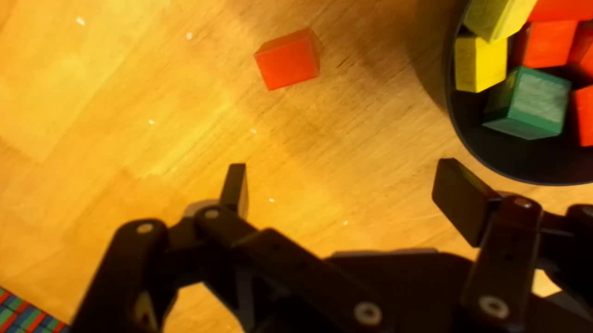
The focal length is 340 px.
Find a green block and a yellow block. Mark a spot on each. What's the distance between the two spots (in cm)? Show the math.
Green block: pixel (539, 102), depth ≈ 21.7 cm
Yellow block: pixel (481, 66), depth ≈ 21.0 cm
Offset across the image ≈ 4.6 cm
Depth offset = 21.7 - 21.0 = 0.7 cm
Straight-line distance = √(offset across the image² + depth offset²) = √(4.6² + 0.7²) = 4.7 cm
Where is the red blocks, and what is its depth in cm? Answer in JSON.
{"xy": [551, 44], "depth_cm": 21.0}
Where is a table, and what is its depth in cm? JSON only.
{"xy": [116, 152], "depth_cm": 30.9}
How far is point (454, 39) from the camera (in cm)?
18.6
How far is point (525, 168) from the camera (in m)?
0.224
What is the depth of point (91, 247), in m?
0.367
